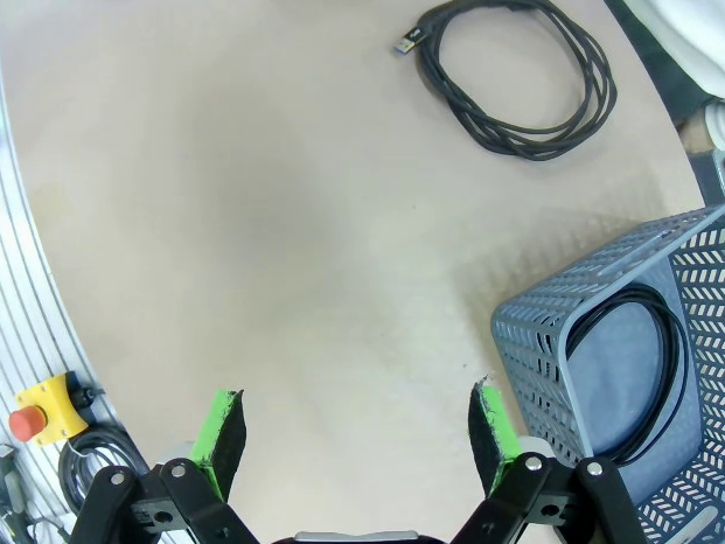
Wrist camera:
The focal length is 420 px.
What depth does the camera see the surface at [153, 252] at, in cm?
Looks like 30.2 centimeters.

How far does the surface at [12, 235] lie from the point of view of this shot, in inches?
Roughly 16.7 inches from the viewpoint.

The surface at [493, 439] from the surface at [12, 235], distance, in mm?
Just about 601 millimeters.

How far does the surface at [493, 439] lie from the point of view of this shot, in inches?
Close to 4.0 inches.

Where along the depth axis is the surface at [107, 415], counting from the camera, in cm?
Somewhere near 43.6 centimeters.

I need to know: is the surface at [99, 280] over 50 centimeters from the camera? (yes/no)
No

